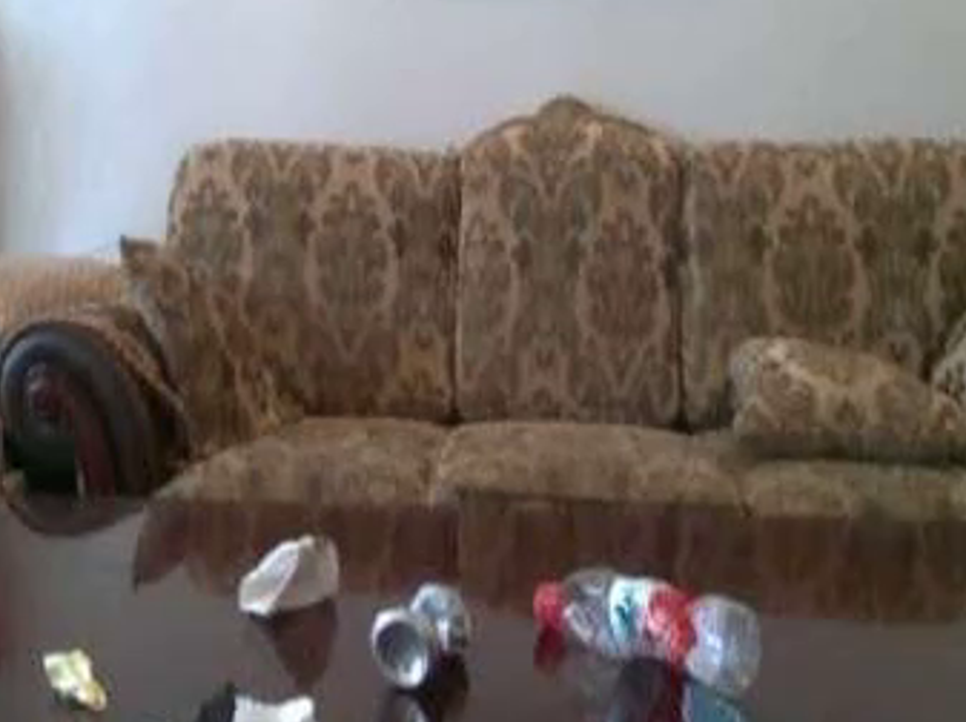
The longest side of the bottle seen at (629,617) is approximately 0.210 metres.
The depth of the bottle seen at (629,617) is 0.809 metres.
